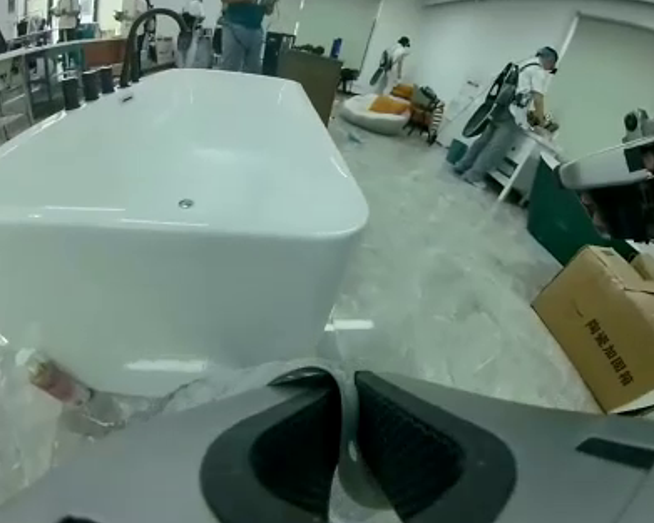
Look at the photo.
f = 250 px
From the camera, how far is the surface at column 310, row 57?
Answer: Roughly 171.8 cm.
From the camera, how far is the surface at column 291, row 286?
Answer: Roughly 34.4 cm.
From the camera, how far is the surface at column 303, row 116?
Answer: Roughly 71.5 cm.
From the camera, how far is the surface at column 315, row 134?
Answer: Roughly 59.1 cm.
From the camera, how far is the surface at column 551, row 146?
Answer: Roughly 203.8 cm.
From the camera, how far is the surface at column 347, row 131?
Answer: Roughly 294.0 cm.
